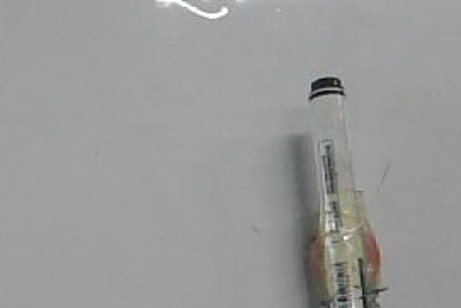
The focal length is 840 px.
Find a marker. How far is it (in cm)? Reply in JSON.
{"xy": [347, 264], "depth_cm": 33.5}
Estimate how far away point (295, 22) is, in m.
0.392
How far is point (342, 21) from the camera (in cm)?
39.4
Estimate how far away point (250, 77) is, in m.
0.383
